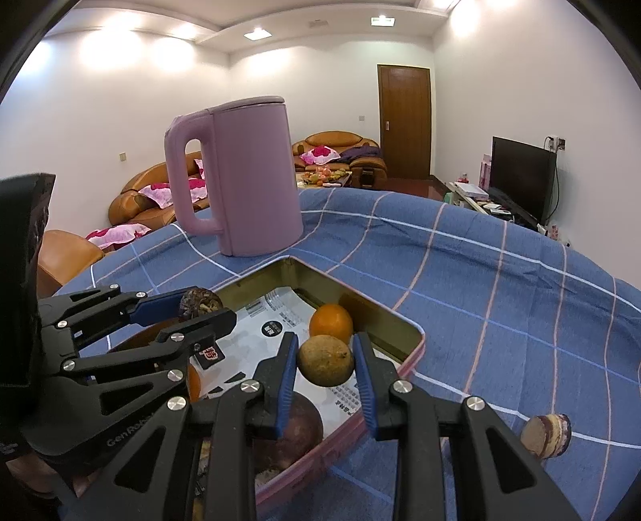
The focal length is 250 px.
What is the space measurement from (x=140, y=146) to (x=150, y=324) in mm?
3118

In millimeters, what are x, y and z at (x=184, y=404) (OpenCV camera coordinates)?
(-45, 42, 63)

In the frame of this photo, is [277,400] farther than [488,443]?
Yes

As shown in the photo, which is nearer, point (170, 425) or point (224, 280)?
point (170, 425)

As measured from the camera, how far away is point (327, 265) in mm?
302

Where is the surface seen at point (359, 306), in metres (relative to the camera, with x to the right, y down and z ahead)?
(0.027, 0.023, 0.185)

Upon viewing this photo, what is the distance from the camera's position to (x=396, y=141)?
11.821 feet

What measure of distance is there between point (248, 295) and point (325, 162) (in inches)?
127.51

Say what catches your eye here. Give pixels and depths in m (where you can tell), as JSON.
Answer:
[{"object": "brownish-yellow round fruit", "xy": [325, 361], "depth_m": 0.103}, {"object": "small brown fruit", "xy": [545, 435]}]

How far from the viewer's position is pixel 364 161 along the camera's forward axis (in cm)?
290.5

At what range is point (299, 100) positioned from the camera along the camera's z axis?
335.4cm

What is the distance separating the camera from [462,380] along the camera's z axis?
0.510ft

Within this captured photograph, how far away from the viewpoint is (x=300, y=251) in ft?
1.11

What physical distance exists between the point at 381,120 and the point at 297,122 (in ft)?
4.68

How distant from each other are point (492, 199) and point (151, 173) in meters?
3.23

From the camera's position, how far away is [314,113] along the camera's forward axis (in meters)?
3.46

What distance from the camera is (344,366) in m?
0.10

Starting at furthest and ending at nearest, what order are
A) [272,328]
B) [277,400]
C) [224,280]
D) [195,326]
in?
[224,280]
[272,328]
[195,326]
[277,400]
